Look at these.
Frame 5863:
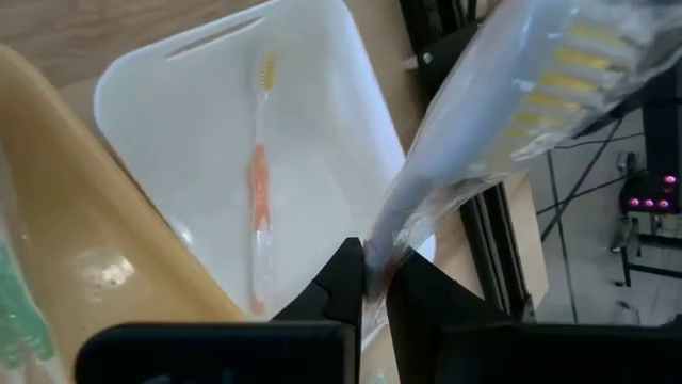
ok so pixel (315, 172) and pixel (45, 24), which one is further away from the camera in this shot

Pixel (315, 172)

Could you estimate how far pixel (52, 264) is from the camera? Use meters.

About 0.172 m

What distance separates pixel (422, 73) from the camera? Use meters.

About 0.331 m

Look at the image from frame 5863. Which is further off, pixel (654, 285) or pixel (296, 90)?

Pixel (654, 285)

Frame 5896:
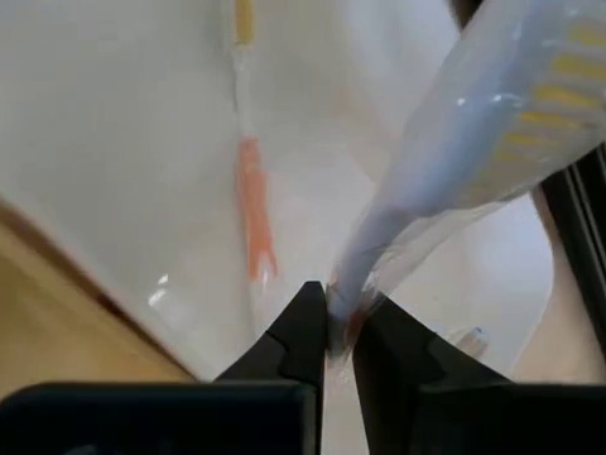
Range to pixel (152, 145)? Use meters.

About 0.161 m

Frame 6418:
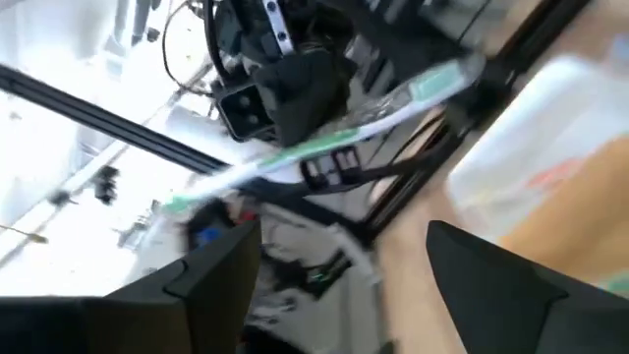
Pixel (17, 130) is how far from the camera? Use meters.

About 2.330 m

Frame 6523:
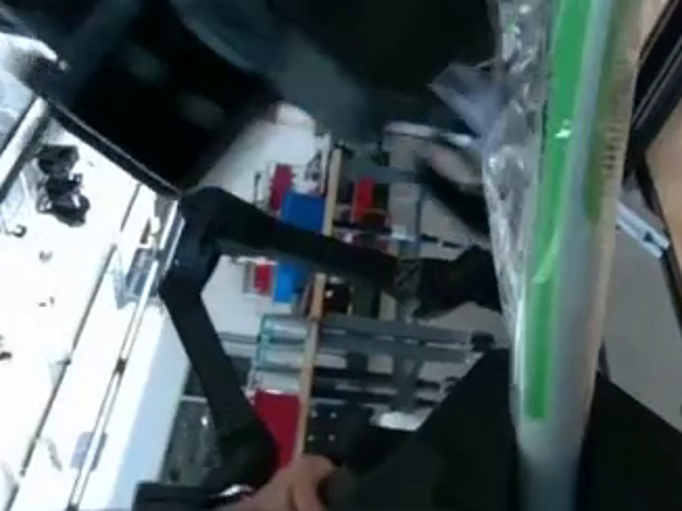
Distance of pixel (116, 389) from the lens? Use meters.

About 3.510 m

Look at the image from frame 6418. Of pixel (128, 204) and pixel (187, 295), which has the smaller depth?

Pixel (187, 295)

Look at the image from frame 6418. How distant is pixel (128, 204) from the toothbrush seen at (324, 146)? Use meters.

About 3.441 m

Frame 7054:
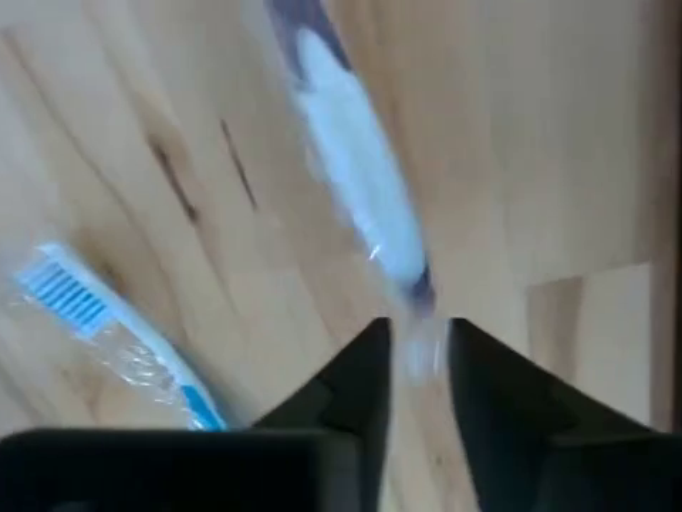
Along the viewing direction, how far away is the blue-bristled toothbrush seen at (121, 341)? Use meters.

About 0.170 m

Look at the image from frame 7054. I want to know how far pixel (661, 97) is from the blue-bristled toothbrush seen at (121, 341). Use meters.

About 0.187 m

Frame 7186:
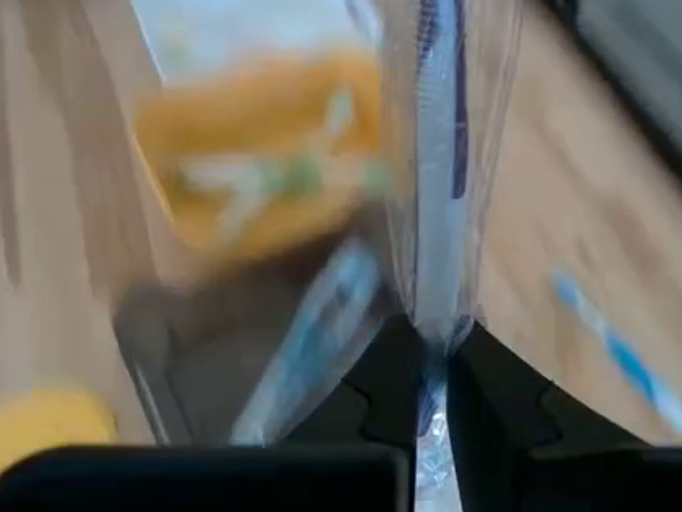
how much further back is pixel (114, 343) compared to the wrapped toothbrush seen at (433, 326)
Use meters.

About 0.284 m

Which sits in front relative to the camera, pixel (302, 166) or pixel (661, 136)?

Pixel (302, 166)

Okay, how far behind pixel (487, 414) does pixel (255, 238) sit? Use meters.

About 0.362 m

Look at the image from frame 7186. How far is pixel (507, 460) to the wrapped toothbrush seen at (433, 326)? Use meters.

About 0.037 m

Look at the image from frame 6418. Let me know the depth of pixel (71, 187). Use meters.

About 2.369 m

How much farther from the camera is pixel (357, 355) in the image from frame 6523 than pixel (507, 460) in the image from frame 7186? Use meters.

3.217 m

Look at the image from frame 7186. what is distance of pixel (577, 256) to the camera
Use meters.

About 0.453 m

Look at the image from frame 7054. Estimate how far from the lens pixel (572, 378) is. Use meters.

About 0.158 m

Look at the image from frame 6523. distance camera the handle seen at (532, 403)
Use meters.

About 0.075 m

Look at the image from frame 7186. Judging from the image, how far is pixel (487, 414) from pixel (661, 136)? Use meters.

About 0.565 m

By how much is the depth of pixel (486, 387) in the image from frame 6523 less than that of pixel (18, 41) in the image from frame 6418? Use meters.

2.073 m

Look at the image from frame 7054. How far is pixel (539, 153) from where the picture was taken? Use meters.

About 0.127 m

